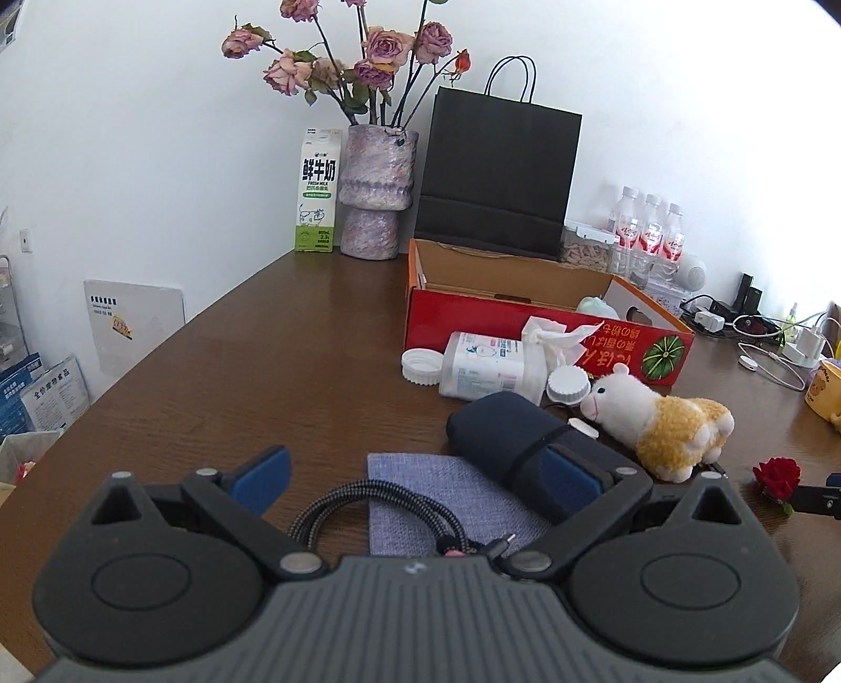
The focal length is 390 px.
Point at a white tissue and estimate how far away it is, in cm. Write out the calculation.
Location: (562, 347)
Edge pixels: (557, 368), (562, 324)
Size in the image = sqrt((562 - 557)^2 + (368 - 324)^2) = 44 px
Real size: about 4.1 cm
Distance from the camera = focal length * real size / size in the image = 390 * 4.1 / 44 = 36.3 cm
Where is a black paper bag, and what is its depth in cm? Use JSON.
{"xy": [500, 159], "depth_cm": 59.6}
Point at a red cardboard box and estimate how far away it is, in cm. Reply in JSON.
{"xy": [442, 300], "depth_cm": 34.9}
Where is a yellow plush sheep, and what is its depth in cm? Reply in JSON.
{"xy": [673, 435], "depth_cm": 23.6}
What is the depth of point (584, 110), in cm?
62.5
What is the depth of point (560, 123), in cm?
55.0
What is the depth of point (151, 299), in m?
0.877
